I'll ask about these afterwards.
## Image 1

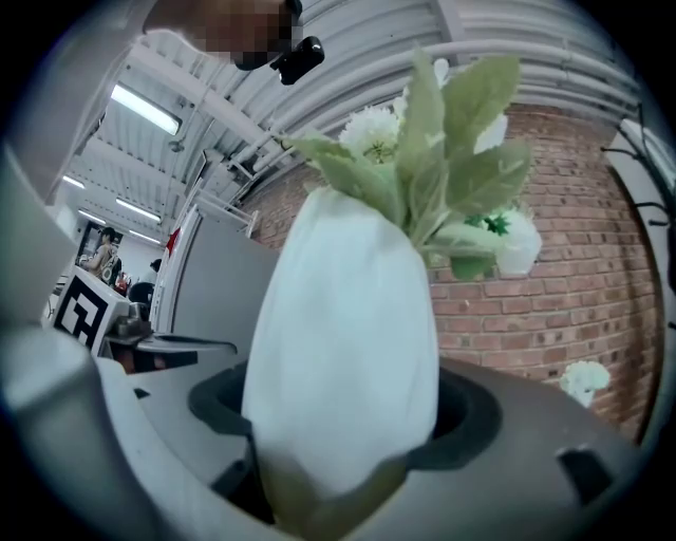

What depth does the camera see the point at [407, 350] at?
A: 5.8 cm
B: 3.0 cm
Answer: A: 5.8 cm
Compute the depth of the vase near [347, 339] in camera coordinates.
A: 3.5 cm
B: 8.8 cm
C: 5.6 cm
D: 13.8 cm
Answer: C: 5.6 cm
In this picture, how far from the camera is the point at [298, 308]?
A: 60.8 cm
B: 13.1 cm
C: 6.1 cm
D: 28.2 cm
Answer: C: 6.1 cm
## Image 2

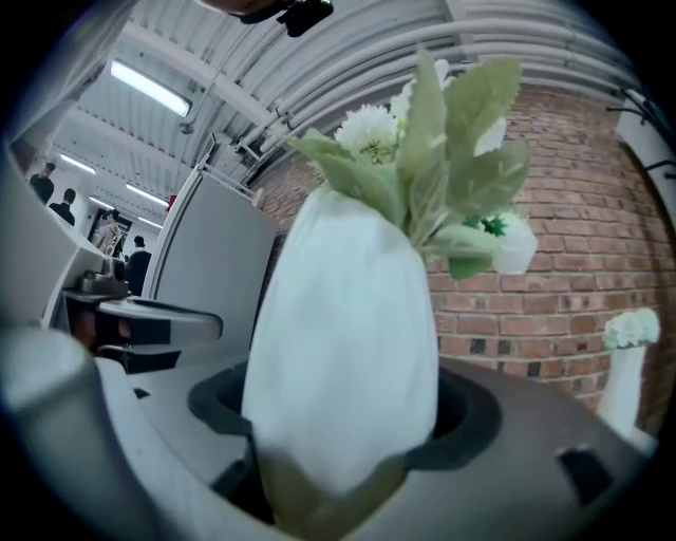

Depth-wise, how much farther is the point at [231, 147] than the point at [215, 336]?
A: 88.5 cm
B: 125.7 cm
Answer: B: 125.7 cm
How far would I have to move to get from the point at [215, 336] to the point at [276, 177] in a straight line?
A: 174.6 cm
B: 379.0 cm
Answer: A: 174.6 cm
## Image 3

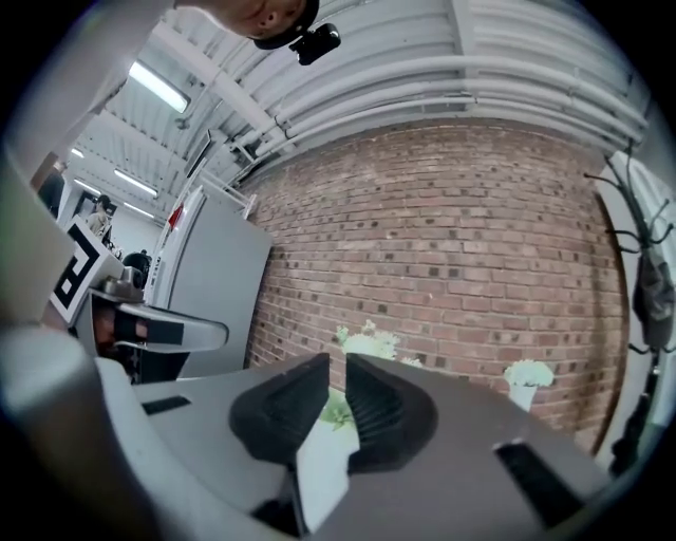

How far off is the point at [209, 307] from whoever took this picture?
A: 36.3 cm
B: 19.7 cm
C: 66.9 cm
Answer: C: 66.9 cm
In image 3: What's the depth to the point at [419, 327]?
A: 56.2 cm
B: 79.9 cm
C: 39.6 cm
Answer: A: 56.2 cm
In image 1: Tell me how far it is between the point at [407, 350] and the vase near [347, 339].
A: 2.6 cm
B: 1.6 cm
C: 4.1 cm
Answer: A: 2.6 cm
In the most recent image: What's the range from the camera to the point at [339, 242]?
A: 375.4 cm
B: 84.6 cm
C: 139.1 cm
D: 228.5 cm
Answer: B: 84.6 cm
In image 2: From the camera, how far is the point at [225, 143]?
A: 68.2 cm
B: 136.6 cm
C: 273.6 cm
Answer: B: 136.6 cm
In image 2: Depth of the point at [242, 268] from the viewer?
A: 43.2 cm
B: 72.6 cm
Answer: B: 72.6 cm
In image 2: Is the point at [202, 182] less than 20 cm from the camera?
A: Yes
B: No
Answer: B: No
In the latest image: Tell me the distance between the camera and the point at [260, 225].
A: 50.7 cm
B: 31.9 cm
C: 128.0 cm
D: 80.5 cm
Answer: C: 128.0 cm
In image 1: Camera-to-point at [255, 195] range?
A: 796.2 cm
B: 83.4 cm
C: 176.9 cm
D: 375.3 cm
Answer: C: 176.9 cm
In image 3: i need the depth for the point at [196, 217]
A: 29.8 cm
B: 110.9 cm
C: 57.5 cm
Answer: C: 57.5 cm
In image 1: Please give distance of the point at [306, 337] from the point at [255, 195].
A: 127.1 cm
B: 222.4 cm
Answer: B: 222.4 cm
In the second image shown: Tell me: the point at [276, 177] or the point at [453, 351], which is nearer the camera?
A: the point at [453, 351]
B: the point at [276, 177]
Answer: A: the point at [453, 351]
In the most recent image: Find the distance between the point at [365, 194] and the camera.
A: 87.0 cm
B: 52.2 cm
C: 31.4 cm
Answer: A: 87.0 cm
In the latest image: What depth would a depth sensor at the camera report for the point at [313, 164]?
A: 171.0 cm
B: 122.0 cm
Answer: B: 122.0 cm
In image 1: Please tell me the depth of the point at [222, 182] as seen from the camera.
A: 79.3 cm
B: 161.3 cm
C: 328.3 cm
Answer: B: 161.3 cm
